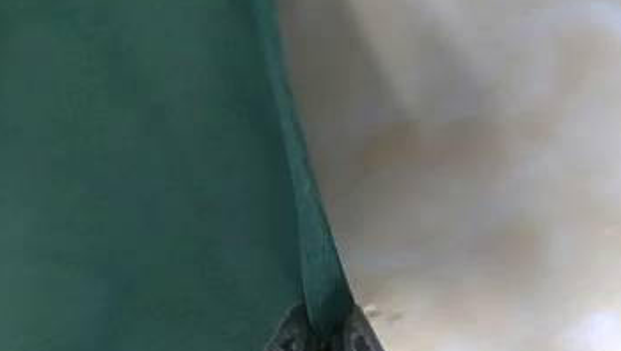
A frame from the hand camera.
Input: 10 cm: is point 73,321 farther than that from the camera? (Y/N)
Output: Y
Input: 21 cm: is point 169,160 farther than that from the camera? (Y/N)
Output: N
Input: 40 cm: is point 66,284 farther than that from the camera? (Y/N)
Output: N
Input: 30 cm: is point 357,103 farther than that from the camera? (Y/N)
Output: N
Input: 30 cm: is point 229,226 farther than that from the camera? (Y/N)
Output: N
Input: 6 cm: is point 336,337 farther than that from the camera? (Y/N)
Output: Y
Input: How far away from the viewer does point 82,174 sit? [centimeters]
Output: 16.9 cm
Input: Distance between point 336,337 and point 73,321 please
[centimeters]
Output: 8.9 cm
